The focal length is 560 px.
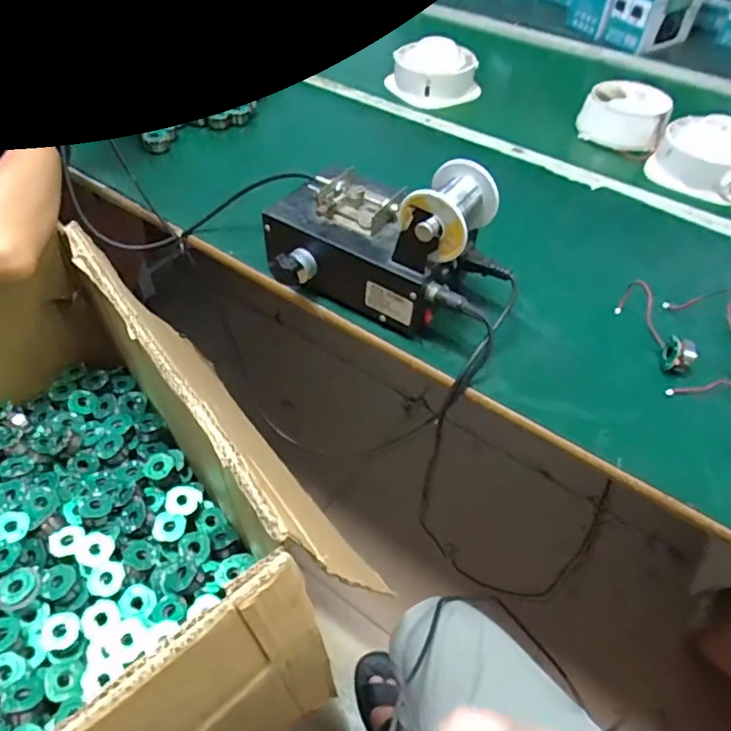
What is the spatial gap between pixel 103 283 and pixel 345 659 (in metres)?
0.853

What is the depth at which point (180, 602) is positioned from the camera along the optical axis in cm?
52.2

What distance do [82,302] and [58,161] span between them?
15.5 cm

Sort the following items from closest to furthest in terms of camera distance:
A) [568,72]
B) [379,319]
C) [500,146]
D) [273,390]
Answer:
[379,319] < [500,146] < [568,72] < [273,390]

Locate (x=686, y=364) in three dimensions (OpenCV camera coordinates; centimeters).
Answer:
(29.4, -0.1, 51.7)

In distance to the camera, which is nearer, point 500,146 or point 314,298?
point 314,298

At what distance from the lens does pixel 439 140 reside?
814mm

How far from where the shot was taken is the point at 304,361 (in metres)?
1.452

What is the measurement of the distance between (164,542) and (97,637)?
99 millimetres

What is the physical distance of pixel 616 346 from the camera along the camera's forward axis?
0.567m

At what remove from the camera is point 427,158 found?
804 millimetres

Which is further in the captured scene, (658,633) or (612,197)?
(658,633)

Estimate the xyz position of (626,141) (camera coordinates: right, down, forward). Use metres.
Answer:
(0.383, -0.329, 0.829)

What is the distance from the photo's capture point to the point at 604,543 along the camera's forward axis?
1203mm

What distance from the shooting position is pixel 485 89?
57.35 inches

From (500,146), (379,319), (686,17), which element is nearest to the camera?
(379,319)

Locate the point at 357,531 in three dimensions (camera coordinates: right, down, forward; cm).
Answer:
(-2.0, 39.7, 134.6)

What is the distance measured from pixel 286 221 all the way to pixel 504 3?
3.411ft

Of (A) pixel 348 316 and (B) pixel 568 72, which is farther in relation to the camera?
(B) pixel 568 72

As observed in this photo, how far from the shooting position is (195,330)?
1291 mm

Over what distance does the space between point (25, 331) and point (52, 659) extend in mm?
358

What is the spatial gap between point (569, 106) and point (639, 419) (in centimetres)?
94.4

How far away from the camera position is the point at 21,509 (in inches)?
22.57
